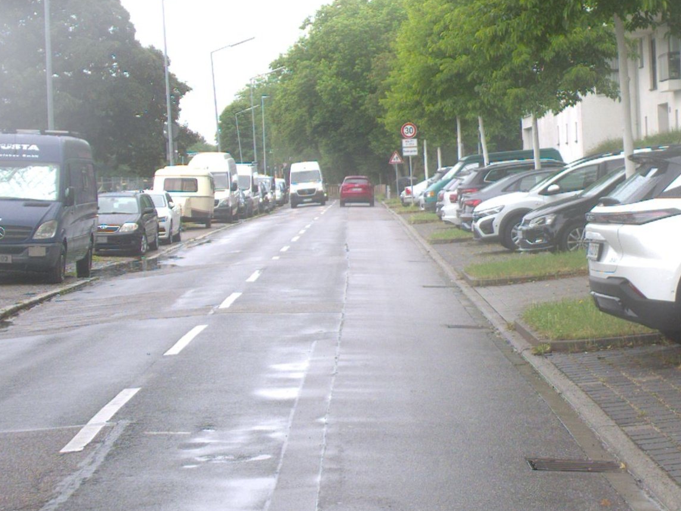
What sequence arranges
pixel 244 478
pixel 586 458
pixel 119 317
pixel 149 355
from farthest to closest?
pixel 119 317, pixel 149 355, pixel 586 458, pixel 244 478

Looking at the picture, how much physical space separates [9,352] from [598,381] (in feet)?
23.9

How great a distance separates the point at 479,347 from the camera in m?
18.2

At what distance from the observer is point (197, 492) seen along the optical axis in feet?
32.1

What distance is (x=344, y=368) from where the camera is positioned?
15.8m

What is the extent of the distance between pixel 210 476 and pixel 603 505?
2092 millimetres

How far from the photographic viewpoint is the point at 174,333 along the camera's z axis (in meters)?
20.0

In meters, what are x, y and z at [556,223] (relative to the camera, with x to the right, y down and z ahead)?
(3.39, -0.50, 31.87)

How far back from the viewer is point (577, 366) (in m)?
15.9

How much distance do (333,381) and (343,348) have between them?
290 centimetres

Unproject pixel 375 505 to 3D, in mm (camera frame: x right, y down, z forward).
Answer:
(163, 1139, 9383)

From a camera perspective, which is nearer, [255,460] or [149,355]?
[255,460]

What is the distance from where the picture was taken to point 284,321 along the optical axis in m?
21.2

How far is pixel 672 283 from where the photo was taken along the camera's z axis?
14.8 metres

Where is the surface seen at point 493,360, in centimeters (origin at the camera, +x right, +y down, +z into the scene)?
(127, 87, 1690)

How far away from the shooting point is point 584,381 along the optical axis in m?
14.8

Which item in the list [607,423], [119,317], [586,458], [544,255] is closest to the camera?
[586,458]

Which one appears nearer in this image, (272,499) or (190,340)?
(272,499)

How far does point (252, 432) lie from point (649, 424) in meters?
2.38

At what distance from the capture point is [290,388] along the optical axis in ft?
47.1

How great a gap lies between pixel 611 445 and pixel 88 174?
2572 cm

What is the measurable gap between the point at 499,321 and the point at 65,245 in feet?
45.0

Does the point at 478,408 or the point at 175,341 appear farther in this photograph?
the point at 175,341
